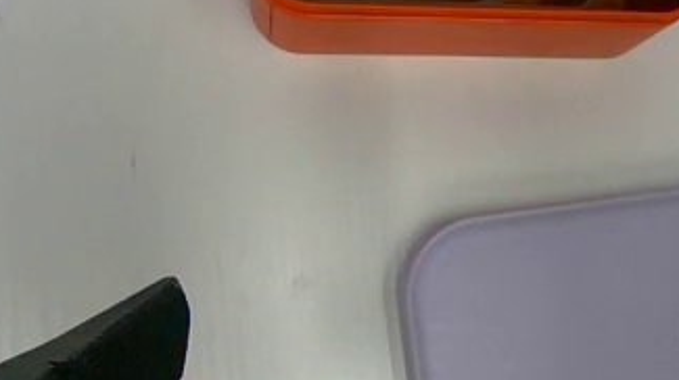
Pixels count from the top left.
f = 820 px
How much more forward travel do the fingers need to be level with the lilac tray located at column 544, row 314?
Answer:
About 116 mm along the axis.
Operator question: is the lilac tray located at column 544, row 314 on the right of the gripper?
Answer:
Yep.
